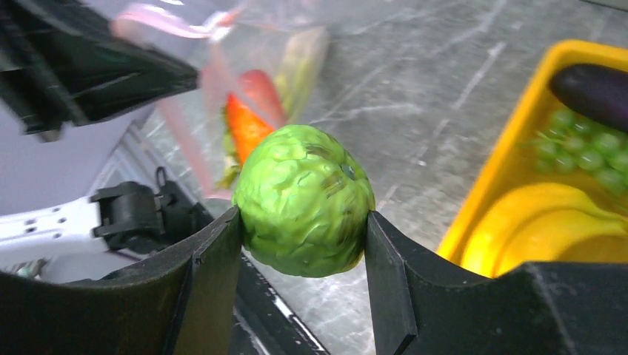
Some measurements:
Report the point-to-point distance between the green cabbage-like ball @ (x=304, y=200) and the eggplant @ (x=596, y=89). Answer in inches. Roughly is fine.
12 inches
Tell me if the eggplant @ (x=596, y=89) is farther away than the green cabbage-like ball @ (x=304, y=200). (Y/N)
Y
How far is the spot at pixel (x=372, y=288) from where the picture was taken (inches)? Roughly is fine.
5 inches
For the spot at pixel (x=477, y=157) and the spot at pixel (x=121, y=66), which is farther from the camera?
the spot at pixel (x=477, y=157)
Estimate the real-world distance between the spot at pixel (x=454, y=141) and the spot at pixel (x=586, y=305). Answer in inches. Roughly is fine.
15 inches
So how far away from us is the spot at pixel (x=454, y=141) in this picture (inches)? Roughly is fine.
15 inches
